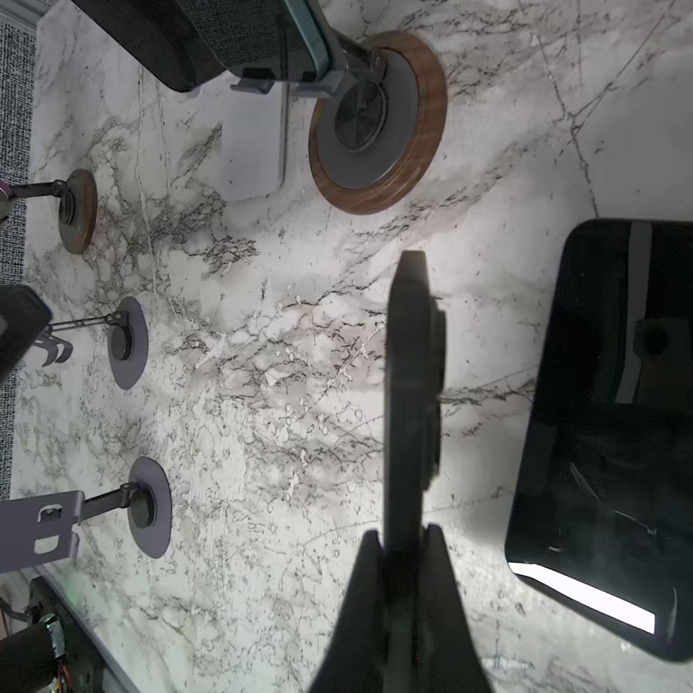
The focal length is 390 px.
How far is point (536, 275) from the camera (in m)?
0.17
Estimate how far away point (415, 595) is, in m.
0.07
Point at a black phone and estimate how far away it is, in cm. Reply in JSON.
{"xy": [674, 294], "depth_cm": 14.0}
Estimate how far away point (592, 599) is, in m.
0.15
